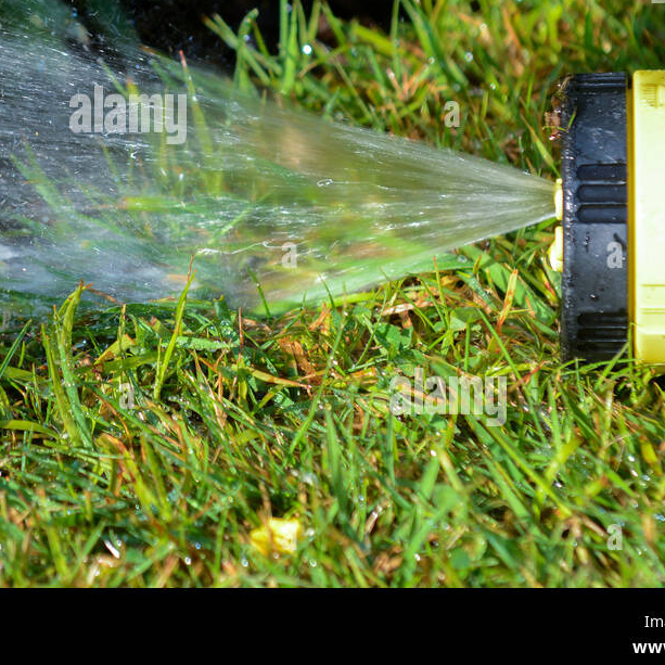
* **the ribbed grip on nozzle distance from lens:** 26.4 cm.
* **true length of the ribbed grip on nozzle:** 5.2 cm.
